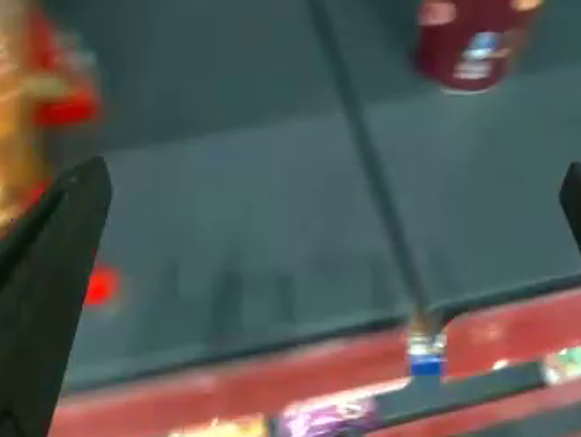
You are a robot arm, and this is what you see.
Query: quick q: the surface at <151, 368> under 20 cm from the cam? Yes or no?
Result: no
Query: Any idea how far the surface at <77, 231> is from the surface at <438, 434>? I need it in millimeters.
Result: About 683 mm apart.
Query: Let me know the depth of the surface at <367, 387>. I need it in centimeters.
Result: 31.8 cm or so.
